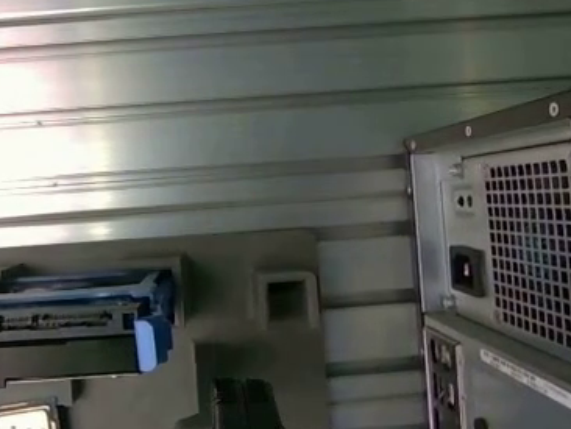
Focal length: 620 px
Prompt: Which sits in front relative to the camera, the spot at [567, 289] or the spot at [163, 425]? Answer in a sentence.
Response: Pretty sure it's the spot at [567, 289].

Prompt: Which sits in front relative to the camera, the spot at [428, 286] or the spot at [532, 212]? Answer in a sentence.
Response: Pretty sure it's the spot at [532, 212].

Prompt: Which sits in front relative to the camera, the spot at [559, 147] or the spot at [407, 262]? Answer in a sentence.
Response: Pretty sure it's the spot at [559, 147].

